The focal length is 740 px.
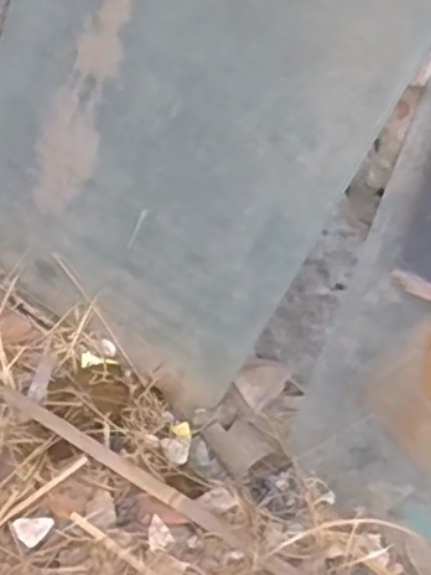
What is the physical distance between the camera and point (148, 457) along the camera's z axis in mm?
1124

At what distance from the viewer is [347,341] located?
111.1 centimetres

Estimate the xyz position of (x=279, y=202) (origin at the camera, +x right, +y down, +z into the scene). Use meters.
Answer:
(0.086, -0.115, 1.043)

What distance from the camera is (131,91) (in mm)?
1128

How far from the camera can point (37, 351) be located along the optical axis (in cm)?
124.4

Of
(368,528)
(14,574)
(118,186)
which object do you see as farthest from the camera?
(118,186)

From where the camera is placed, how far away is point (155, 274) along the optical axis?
1194mm

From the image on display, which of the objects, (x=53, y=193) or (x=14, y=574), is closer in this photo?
(x=14, y=574)

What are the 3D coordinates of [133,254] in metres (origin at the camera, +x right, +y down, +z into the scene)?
(-0.135, -0.052, 1.205)

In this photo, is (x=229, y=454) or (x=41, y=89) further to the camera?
(x=41, y=89)

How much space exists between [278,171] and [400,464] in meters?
0.485

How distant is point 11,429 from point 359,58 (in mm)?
707

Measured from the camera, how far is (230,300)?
1.112 m

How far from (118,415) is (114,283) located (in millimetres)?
225

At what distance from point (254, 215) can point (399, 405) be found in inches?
13.59

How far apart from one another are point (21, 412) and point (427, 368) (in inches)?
23.78

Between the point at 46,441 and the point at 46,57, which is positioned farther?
the point at 46,57

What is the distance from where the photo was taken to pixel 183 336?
1.180 meters

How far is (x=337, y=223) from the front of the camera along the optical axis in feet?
3.626

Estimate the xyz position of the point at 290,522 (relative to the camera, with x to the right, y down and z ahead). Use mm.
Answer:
(109, 345, 1073)

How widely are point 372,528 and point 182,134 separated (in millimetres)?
633

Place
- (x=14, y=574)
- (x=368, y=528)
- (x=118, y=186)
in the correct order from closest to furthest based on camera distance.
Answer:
(x=14, y=574) → (x=368, y=528) → (x=118, y=186)

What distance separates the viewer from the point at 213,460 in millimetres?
1149
